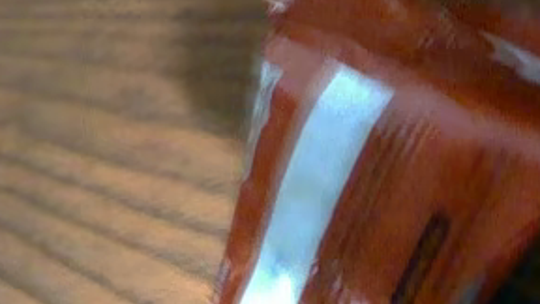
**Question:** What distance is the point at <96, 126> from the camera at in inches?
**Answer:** 5.8 in

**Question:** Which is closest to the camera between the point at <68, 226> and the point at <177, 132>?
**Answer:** the point at <177, 132>

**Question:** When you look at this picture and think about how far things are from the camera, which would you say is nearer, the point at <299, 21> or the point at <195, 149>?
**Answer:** the point at <299, 21>

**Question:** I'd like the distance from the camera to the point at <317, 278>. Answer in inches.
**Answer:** 3.4 in

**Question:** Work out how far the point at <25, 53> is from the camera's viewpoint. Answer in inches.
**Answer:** 6.3 in

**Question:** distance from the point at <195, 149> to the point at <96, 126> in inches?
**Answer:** 1.3 in

